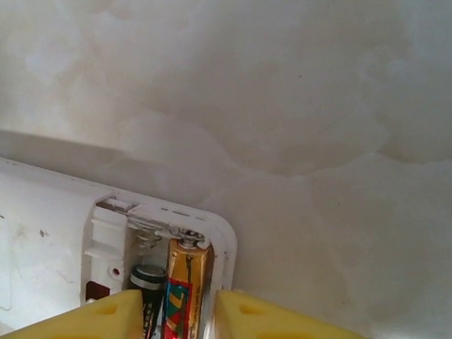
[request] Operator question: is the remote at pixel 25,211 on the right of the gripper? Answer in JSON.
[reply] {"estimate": false}
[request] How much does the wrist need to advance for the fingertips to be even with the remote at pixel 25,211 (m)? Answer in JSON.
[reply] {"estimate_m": 0.023}
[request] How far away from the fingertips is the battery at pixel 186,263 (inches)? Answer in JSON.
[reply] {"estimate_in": 0.5}
